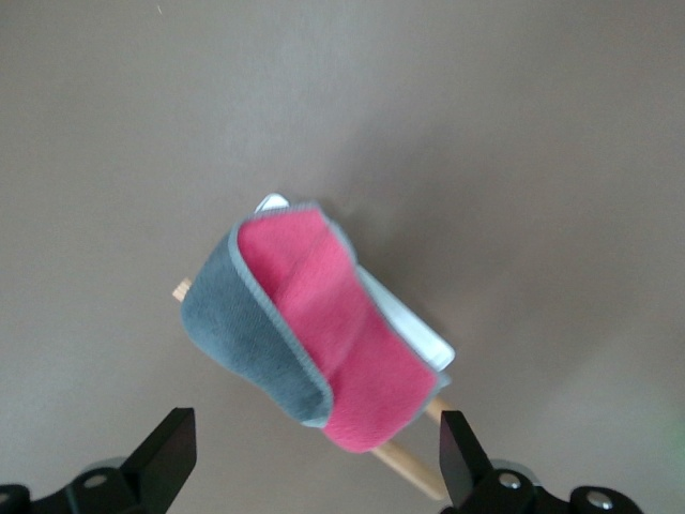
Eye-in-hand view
- Say the depth of pixel (56, 194). In millimetres, please. Number only.
= 361
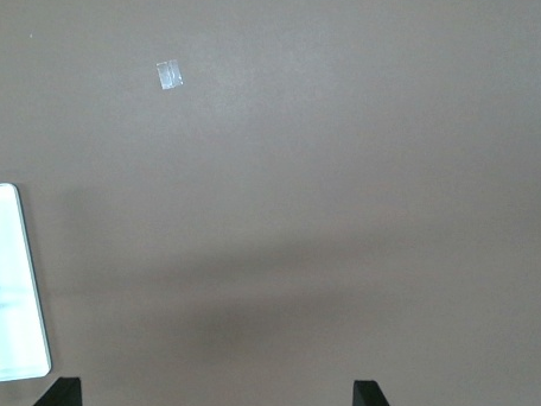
- Say the depth of pixel (153, 185). In millimetres, please. Number only.
= 536
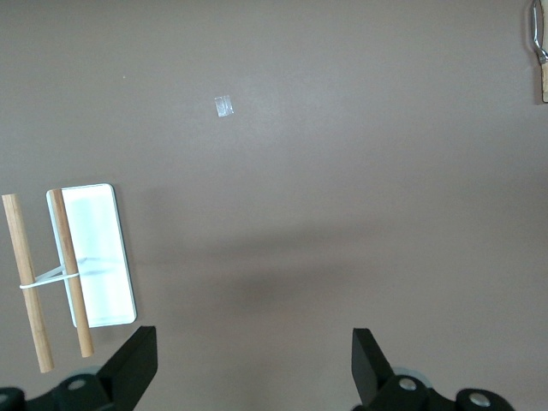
- Say the depth of pixel (361, 152). In millimetres, please. Number only.
= 537
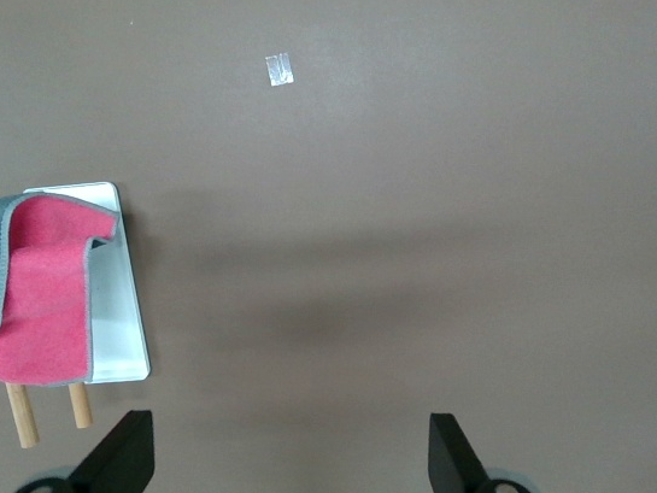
- Say the depth of pixel (24, 148). In millimetres, please. Number only.
= 513
